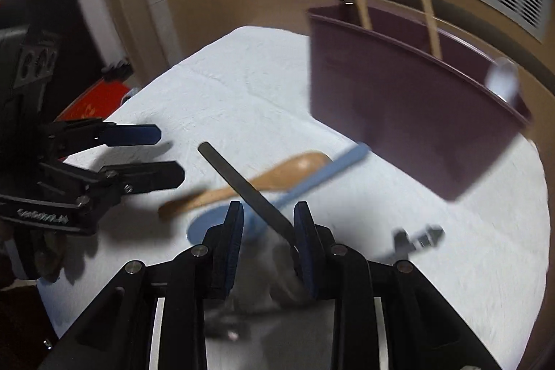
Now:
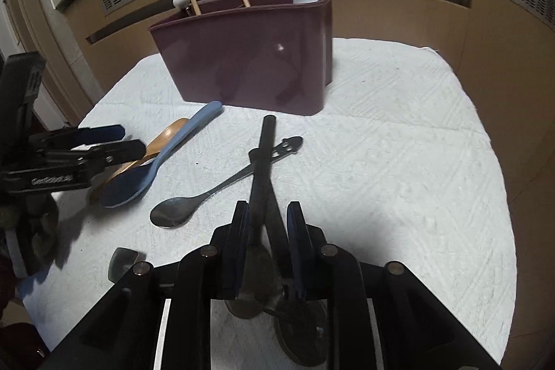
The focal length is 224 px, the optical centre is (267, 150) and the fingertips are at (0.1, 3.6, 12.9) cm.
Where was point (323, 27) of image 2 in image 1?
[515, 136]
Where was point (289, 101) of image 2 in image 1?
[436, 176]
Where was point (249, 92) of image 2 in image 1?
[400, 147]
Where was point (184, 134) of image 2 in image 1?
[324, 175]
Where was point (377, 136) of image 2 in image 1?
[492, 244]
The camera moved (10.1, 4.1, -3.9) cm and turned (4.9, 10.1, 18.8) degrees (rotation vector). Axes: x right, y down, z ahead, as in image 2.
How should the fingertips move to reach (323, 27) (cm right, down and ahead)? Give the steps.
Match in image 1: (515, 136)
Lens distortion: too large to triangulate
Depth by eye ≈ 15.1 cm
Right of the camera ≈ 4.3 cm
Down from the camera ≈ -9.6 cm
From the fingertips = (right, down, depth) - fingertips = (4.3, -9.6, 15.1) - (0.1, 3.6, 12.9) = (4.2, -13.2, 2.2) cm
Is that point where the fingertips would close? no
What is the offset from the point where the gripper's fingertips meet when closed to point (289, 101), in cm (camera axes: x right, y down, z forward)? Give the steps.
Match in image 1: (436, 176)
Lens distortion: too large to triangulate
Depth by eye ≈ 20.0 cm
Right of the camera = (x - centre x) · depth / focal length = (289 - 267) · 20.0 / 224 = 2.0 cm
Down from the camera = (y - centre y) · depth / focal length = (101 - 150) · 20.0 / 224 = -4.4 cm
From the fingertips = (right, down, depth) - fingertips = (2.0, -4.4, 20.0) - (0.1, 3.6, 12.9) = (1.9, -8.0, 7.1) cm
Is that point where the fingertips would close? no
